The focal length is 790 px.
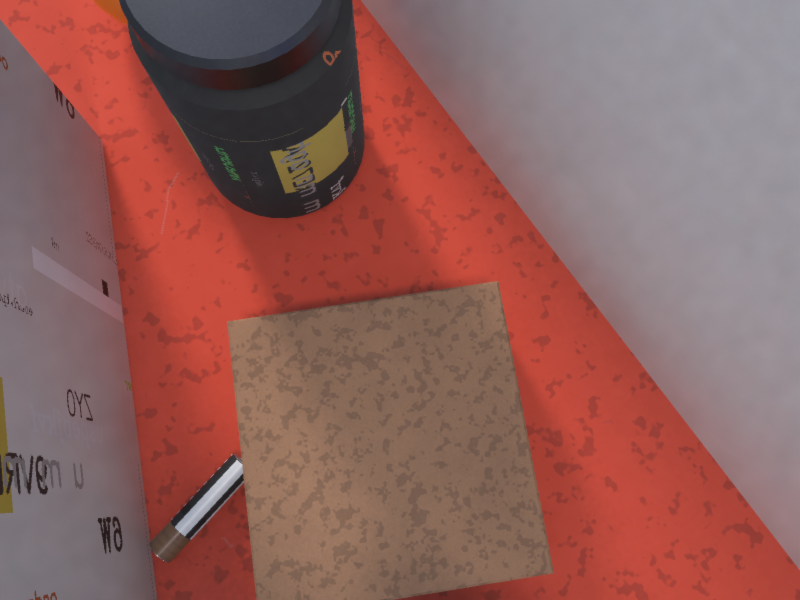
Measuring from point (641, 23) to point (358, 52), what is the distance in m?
0.182

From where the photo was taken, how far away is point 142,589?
0.278 meters

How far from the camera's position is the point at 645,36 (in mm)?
186

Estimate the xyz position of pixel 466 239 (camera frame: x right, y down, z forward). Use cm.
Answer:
(2.7, -2.5, 32.5)

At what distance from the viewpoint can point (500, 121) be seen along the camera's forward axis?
0.961 ft

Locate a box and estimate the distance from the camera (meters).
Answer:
[385,448], 0.268 meters

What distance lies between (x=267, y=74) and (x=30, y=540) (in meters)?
0.138

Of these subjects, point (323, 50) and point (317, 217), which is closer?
point (323, 50)

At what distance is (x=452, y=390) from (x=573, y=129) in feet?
0.313

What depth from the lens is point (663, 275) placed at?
25.1 cm

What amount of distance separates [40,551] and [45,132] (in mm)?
140

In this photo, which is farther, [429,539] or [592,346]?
[592,346]

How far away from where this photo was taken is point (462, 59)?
290mm

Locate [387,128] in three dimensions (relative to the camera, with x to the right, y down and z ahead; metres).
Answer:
(-0.005, -0.073, 0.337)

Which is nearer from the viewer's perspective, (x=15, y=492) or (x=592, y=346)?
(x=15, y=492)

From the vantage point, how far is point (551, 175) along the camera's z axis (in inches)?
11.08

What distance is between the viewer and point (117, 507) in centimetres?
26.8

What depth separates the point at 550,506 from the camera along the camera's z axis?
300mm
